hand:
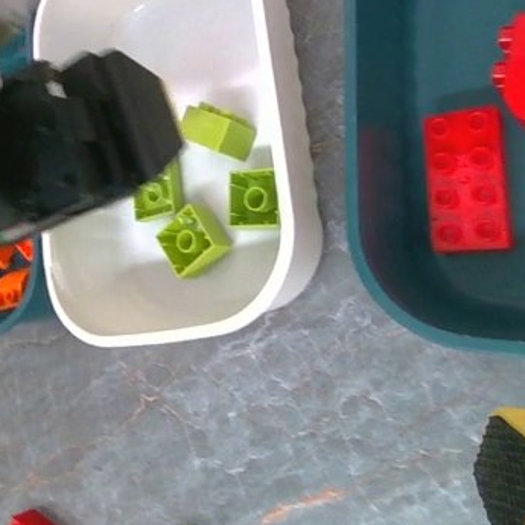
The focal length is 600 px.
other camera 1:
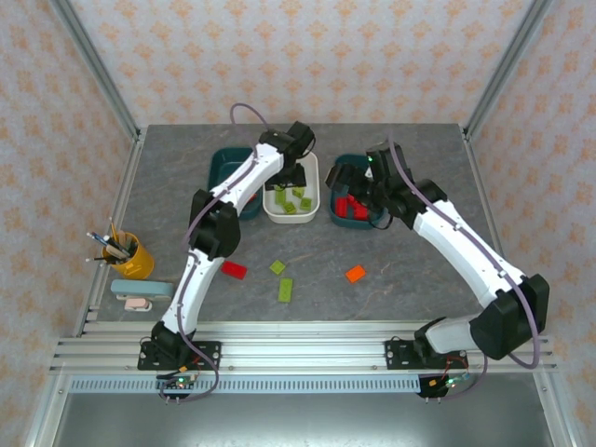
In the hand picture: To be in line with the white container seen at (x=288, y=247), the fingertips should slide 41mm to the right.
